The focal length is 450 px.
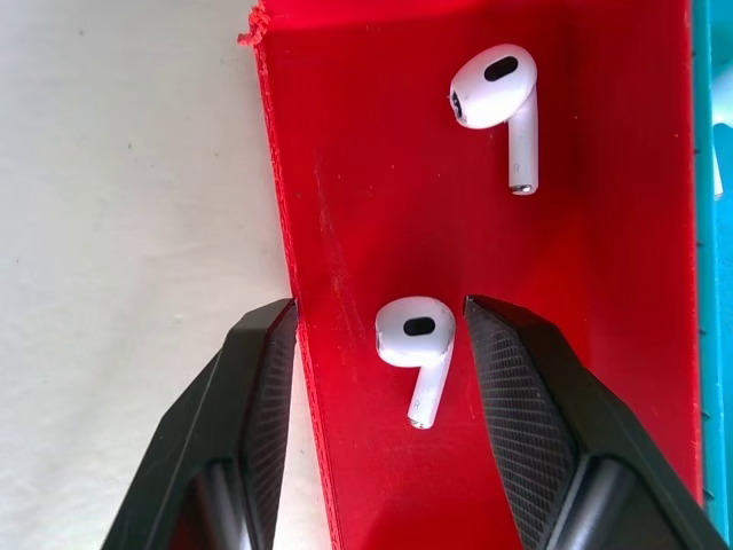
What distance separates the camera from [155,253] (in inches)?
4.41

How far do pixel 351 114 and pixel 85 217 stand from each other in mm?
70

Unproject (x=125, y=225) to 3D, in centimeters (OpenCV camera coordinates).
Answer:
(-5.8, -1.2, 11.1)

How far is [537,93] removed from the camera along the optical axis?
0.11 metres

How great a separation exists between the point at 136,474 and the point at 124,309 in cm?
6.3

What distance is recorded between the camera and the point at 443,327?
0.10 m

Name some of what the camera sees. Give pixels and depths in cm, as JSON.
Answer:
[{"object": "red tray", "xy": [367, 182], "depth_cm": 11.2}]

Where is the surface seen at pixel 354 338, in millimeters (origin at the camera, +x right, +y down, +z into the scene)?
(-2, 16, 114)

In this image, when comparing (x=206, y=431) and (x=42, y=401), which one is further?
(x=42, y=401)

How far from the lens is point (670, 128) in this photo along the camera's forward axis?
0.289 feet

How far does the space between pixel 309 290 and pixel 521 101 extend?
0.07 metres

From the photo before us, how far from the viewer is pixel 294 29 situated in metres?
0.11

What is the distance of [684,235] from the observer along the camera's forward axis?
8.5cm

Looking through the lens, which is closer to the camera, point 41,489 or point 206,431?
point 206,431

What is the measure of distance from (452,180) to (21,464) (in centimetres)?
13.1

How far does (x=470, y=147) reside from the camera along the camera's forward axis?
0.373 feet

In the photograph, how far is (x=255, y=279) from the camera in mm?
113

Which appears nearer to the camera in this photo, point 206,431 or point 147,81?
point 206,431
